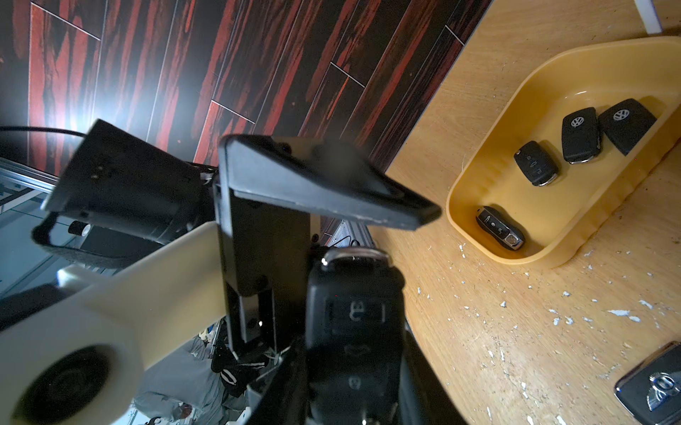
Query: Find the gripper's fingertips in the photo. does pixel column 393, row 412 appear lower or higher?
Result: Lower.
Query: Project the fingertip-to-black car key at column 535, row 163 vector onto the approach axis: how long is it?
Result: 253 mm.
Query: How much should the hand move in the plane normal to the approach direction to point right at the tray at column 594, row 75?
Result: 303 mm right; 96 mm up.
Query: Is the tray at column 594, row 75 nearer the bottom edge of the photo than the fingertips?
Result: No.
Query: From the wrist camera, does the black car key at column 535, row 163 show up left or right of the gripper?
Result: Right.
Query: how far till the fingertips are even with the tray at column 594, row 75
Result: 268 mm.
